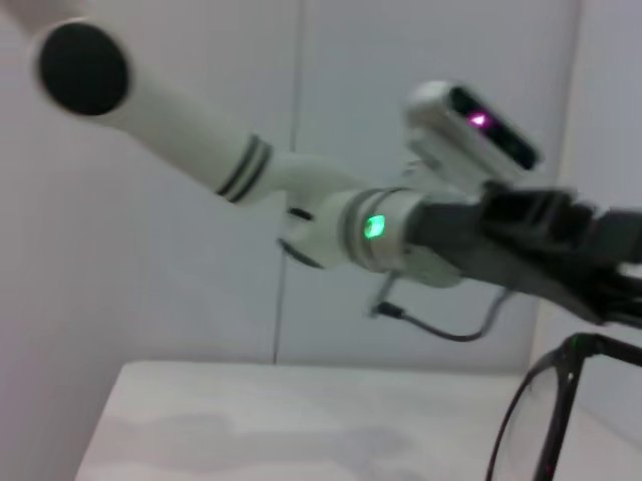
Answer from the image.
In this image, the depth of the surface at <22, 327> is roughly 68.9 cm.
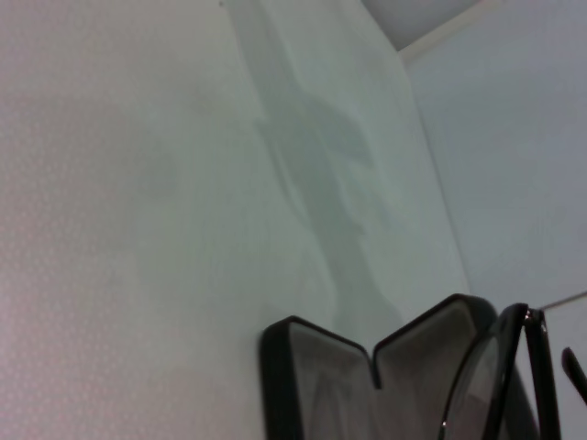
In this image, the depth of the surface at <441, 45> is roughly 60.3 cm.
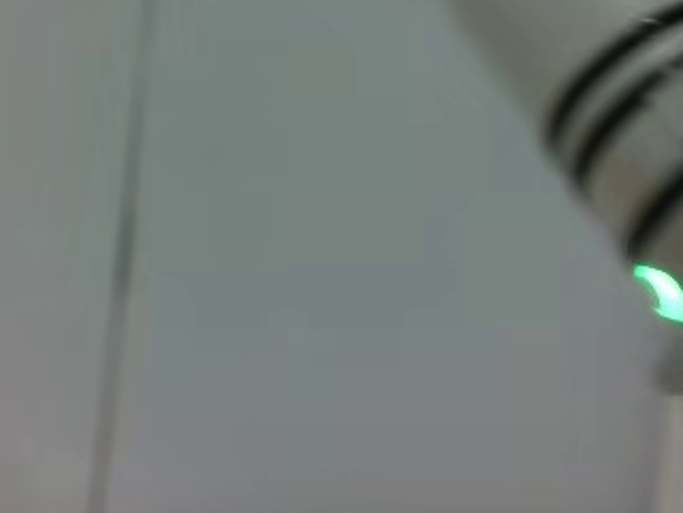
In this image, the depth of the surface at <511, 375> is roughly 76.8 cm.
